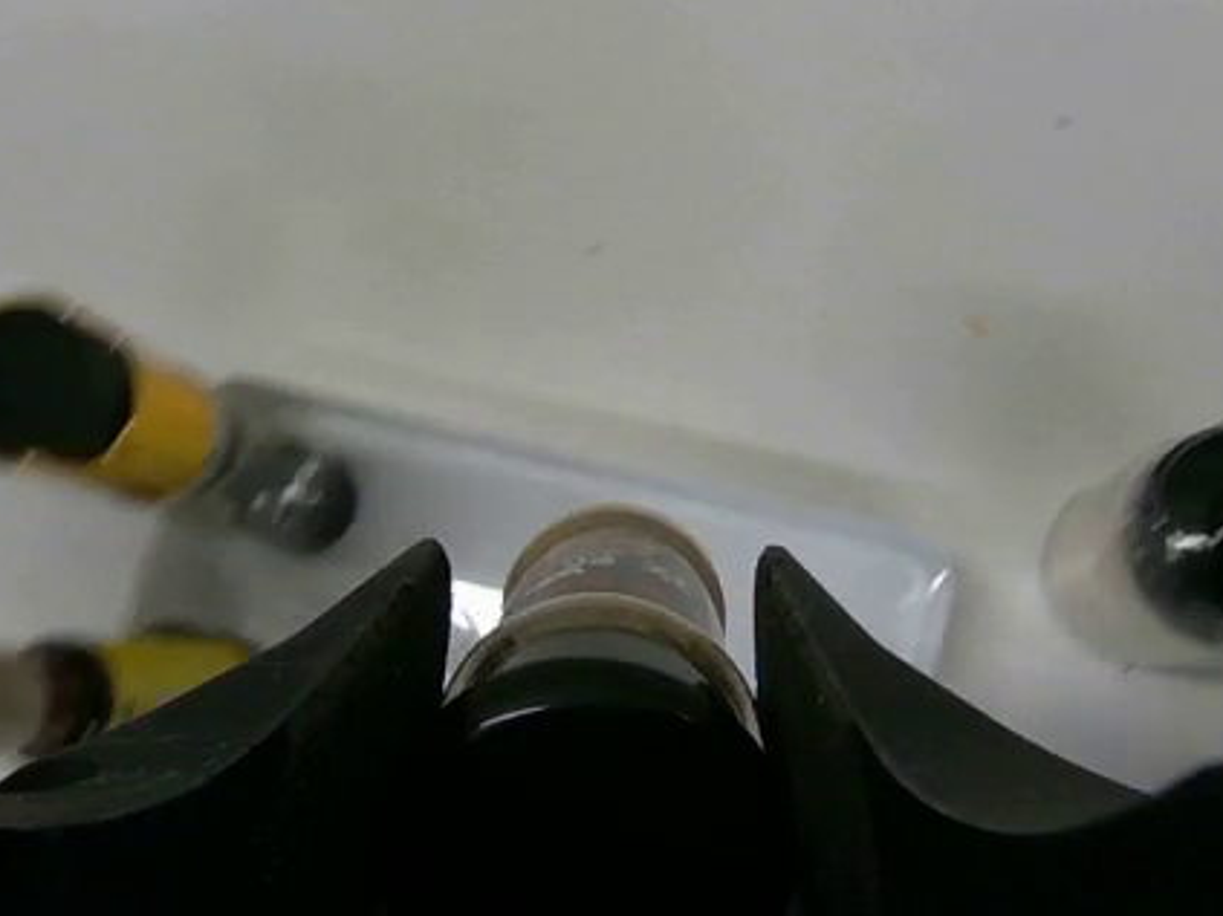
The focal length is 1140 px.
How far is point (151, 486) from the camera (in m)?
0.307
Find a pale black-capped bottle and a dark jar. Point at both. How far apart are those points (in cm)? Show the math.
Pale black-capped bottle: at (1218, 538), depth ≈ 27.8 cm
Dark jar: at (594, 848), depth ≈ 10.4 cm
Offset across the image ≈ 14.7 cm
Depth offset = 27.8 − 10.4 = 17.4 cm
Distance = √(offset across the image² + depth offset²) = √(14.7² + 17.4²) = 22.8 cm
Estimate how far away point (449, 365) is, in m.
0.439
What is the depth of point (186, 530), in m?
0.435
